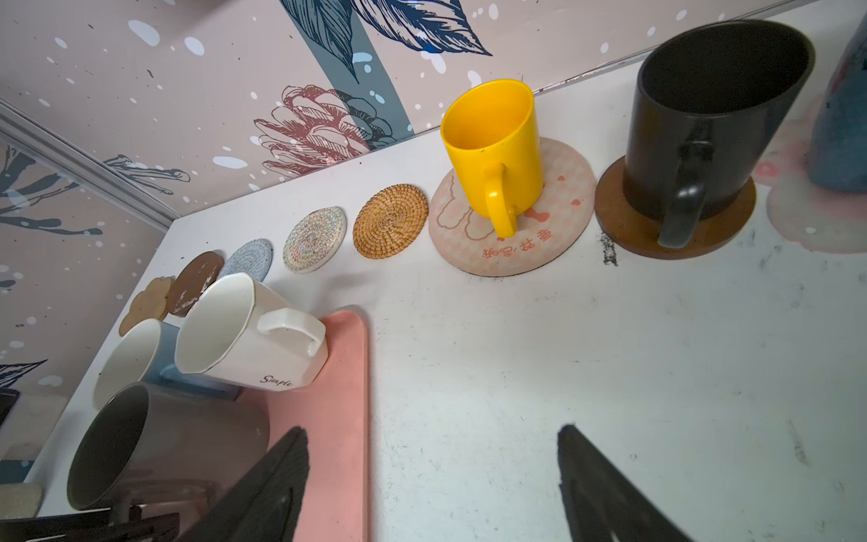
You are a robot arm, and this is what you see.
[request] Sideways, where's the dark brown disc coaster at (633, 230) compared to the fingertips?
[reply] 17.1cm to the right
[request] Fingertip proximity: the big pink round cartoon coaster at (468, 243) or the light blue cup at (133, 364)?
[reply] the big pink round cartoon coaster
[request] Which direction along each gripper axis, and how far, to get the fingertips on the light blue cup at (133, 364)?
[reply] 31.5cm to the left, 14.5cm down, 18.6cm forward
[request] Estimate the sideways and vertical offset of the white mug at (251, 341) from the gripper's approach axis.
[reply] 13.9cm to the left, 6.9cm down
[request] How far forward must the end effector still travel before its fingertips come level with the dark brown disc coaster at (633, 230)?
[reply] 17.7cm
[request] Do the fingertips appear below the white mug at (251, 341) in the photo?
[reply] yes
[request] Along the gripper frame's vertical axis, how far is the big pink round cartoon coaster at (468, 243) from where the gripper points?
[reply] 3.9cm down
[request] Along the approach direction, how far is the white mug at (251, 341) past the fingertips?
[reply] 12.7cm
